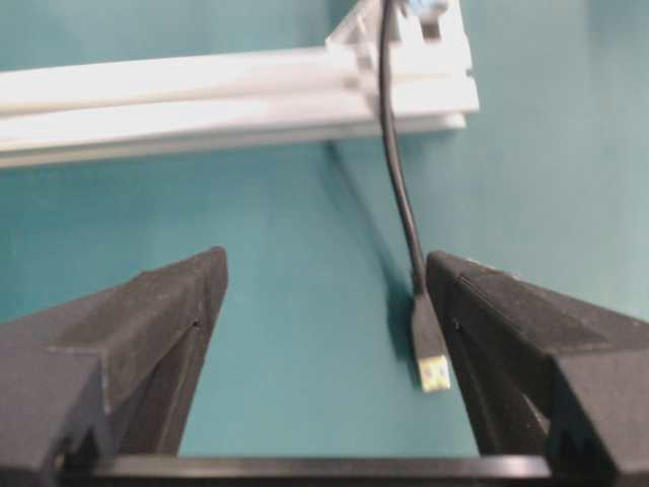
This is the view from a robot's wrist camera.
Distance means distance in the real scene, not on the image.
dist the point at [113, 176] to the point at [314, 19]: 117 mm
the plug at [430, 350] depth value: 269 mm
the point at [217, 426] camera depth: 266 mm
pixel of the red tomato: Not in view
